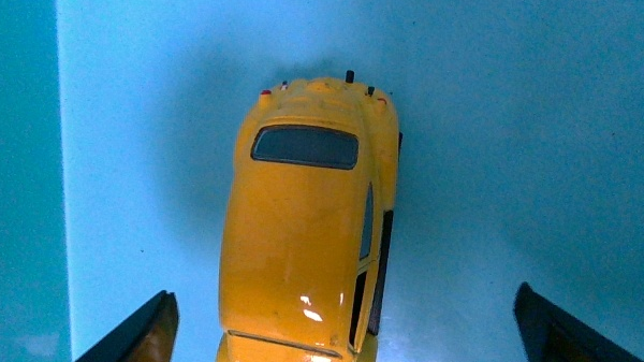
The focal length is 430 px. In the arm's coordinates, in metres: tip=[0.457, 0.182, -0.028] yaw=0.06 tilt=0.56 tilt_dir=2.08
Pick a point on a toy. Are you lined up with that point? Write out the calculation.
Toy: pixel (306, 263)
Spot straight below the gripper: (337, 294)
Offset right in the picture: about -0.006 m
Offset up in the picture: about 0.008 m
Picture right, in the arm's axes = (cos(yaw), sin(yaw)) = (cos(0.06), sin(0.06)) = (0.998, 0.060)
Picture up, in the arm's axes = (-sin(yaw), cos(yaw)) = (-0.060, 0.998)
Move = offset right * picture right + offset up * picture up = -0.006 * (0.998, 0.060) + 0.008 * (-0.060, 0.998) = (-0.006, 0.008) m
Goal = tip + move = (0.457, 0.182) + (-0.006, 0.008) = (0.451, 0.190) m
Length of the move = sqrt((-0.006)^2 + 0.008^2) = 0.010 m
Lined up (within 0.02 m)? 0.010 < 0.02, so yes
